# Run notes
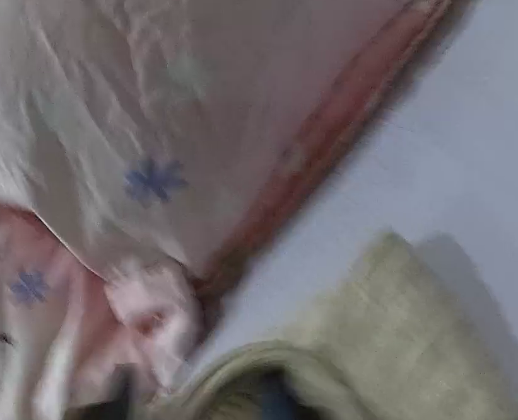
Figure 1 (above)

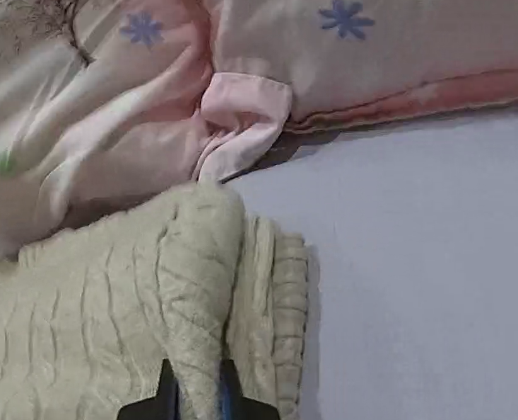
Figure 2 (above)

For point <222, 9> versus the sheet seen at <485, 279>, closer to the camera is the sheet seen at <485, 279>.
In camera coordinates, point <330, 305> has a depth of 14.6 centimetres.
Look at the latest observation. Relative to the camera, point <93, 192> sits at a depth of 24.3 centimetres.
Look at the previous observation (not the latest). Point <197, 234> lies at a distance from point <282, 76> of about 9.3 centimetres.
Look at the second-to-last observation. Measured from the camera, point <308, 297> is 16.1 centimetres away.
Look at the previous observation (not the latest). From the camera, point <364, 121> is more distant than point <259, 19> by 3.3 centimetres.
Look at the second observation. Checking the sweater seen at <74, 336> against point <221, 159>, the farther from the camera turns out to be point <221, 159>.
